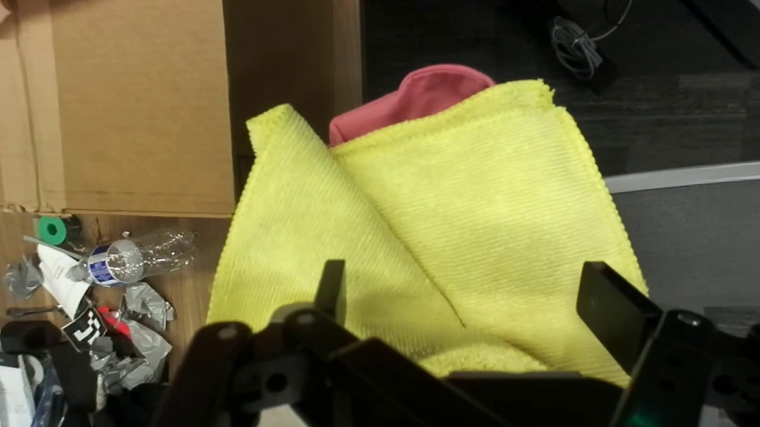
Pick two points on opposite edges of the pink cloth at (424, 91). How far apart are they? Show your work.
Real span ~ 7.2 cm
Edge pixels: (330, 123), (481, 73)
Apparent span = sqrt((481 - 330)**2 + (123 - 73)**2) = 159 px
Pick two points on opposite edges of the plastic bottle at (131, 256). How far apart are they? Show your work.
Real span ~ 6.6 cm
Edge pixels: (127, 238), (137, 281)
Apparent span = sqrt((137 - 127)**2 + (281 - 238)**2) = 44 px
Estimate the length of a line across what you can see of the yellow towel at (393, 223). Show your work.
Real span ~ 15.5 cm
Edge pixels: (234, 216), (626, 234)
Apparent span = sqrt((626 - 234)**2 + (234 - 216)**2) = 392 px
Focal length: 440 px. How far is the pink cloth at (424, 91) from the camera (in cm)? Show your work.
Distance = focal length * real span / apparent span = 440 * 7.2 / 159 = 19.9 cm
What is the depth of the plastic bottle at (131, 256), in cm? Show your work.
Distance = focal length * real span / apparent span = 440 * 6.6 / 44 = 66.0 cm
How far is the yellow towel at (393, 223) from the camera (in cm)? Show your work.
Distance = focal length * real span / apparent span = 440 * 15.5 / 392 = 17.4 cm
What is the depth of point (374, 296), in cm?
17.2
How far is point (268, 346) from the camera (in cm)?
11.0
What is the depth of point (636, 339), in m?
0.126
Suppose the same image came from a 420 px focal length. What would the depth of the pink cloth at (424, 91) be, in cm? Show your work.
Distance = focal length * real span / apparent span = 420 * 7.2 / 159 = 19.0 cm
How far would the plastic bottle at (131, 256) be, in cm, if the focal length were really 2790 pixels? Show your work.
Distance = focal length * real span / apparent span = 2790 * 6.6 / 44 = 418.5 cm
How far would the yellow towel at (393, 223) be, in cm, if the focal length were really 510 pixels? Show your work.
Distance = focal length * real span / apparent span = 510 * 15.5 / 392 = 20.2 cm
